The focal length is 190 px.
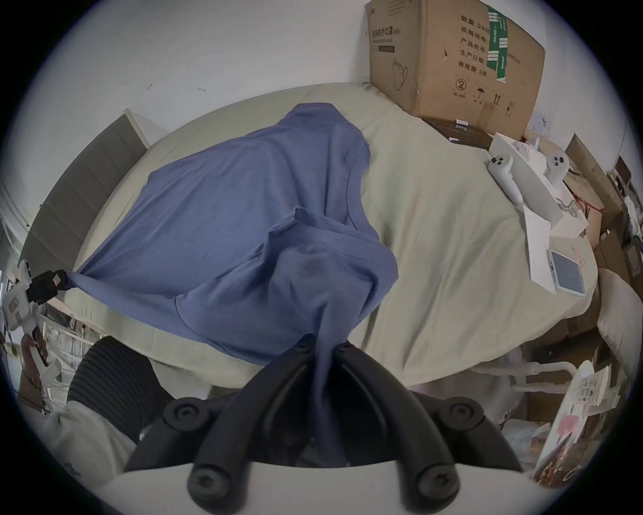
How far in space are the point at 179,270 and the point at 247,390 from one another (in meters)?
0.237

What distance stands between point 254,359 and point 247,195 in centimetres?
22.8

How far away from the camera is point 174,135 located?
2.242 ft

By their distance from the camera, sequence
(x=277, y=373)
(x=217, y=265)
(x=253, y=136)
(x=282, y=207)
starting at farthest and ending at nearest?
(x=253, y=136) → (x=282, y=207) → (x=217, y=265) → (x=277, y=373)

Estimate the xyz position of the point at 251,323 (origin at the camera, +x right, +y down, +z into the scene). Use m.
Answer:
(-0.059, 0.055, 0.147)

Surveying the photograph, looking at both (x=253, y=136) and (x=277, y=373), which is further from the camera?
(x=253, y=136)

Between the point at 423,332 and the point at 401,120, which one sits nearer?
the point at 423,332

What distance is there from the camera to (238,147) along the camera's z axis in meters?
0.355

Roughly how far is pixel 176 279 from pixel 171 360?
109 millimetres

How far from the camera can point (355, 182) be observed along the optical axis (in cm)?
26.3

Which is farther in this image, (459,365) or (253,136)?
(253,136)

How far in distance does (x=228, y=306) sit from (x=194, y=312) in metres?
0.044

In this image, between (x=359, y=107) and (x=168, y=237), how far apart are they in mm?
601

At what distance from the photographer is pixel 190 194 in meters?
0.297

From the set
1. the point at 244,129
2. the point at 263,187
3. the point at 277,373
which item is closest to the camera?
the point at 277,373

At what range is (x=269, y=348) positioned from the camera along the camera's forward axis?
0.457 ft

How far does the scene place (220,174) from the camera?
31.4 centimetres

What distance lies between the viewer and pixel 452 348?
0.485 ft

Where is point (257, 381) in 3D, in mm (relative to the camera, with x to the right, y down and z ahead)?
(-25, 48, 62)

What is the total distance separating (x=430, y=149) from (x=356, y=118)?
21.6 cm

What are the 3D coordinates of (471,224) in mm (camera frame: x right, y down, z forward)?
(215, -48, 215)

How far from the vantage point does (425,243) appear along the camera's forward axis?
209 mm

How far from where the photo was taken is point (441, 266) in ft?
0.630
